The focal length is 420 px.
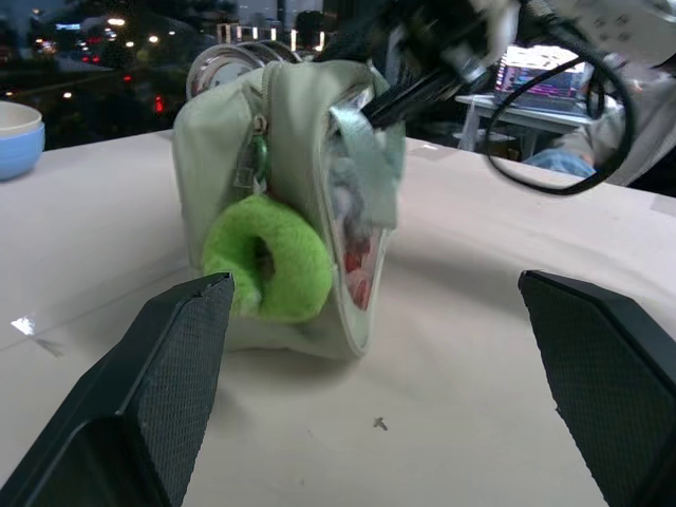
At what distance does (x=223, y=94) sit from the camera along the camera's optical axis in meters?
0.198

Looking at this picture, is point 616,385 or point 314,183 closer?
point 616,385

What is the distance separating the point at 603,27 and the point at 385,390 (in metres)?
0.255

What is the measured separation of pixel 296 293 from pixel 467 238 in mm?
298

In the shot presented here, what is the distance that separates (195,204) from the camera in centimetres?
19.6

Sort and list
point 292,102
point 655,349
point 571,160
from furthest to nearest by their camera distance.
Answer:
point 571,160
point 292,102
point 655,349

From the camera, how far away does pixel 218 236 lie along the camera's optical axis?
0.619 feet

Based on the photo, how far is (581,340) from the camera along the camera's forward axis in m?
0.078

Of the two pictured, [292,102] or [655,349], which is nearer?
[655,349]

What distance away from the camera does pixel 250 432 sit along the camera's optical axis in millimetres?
210

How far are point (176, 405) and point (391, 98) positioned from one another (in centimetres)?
20.3

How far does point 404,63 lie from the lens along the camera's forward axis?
0.234 metres

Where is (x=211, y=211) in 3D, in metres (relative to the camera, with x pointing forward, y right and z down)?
(0.197, -0.061, -0.021)

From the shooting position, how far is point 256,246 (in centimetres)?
19.1

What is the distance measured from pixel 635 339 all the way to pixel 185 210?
0.184 m

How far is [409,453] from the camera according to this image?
20.7 centimetres

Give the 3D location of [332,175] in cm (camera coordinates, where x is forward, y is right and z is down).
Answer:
(19.7, -0.4, -3.8)
